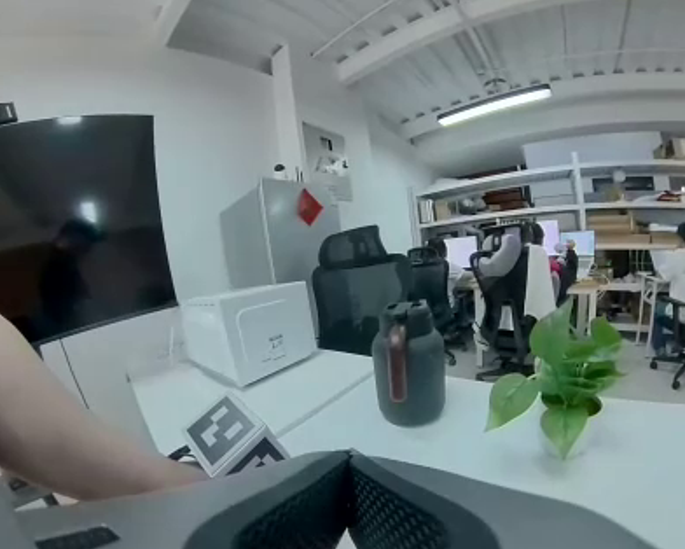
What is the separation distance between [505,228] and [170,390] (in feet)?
5.930

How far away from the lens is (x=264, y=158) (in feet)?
6.034

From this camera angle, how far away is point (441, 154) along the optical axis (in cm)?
343.2

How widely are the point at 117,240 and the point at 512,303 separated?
188.5 cm

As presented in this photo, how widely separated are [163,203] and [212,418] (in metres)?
1.550

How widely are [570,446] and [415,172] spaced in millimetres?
3656

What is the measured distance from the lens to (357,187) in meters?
2.253

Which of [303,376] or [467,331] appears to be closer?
[303,376]

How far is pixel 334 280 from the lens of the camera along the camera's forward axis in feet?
4.181

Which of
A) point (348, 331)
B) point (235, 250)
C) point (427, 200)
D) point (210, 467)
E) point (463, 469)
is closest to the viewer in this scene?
point (210, 467)

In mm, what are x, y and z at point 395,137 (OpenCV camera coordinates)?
(644, -1728, 3173)

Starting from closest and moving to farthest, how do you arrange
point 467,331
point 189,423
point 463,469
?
point 189,423 < point 463,469 < point 467,331

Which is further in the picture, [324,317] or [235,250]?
[235,250]

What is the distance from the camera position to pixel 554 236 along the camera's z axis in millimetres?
1963

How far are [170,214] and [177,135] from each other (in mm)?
502

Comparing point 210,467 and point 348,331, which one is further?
point 348,331

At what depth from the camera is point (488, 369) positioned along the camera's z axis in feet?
6.257

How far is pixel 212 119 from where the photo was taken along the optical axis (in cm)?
157.6

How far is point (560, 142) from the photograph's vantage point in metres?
2.896

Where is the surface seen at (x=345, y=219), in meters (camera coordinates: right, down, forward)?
(0.019, -0.440, 2.121)

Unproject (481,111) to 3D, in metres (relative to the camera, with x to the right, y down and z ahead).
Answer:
(1.318, -1.648, 2.272)

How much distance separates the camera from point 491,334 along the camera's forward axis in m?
1.544

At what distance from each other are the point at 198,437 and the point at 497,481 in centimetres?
37.2
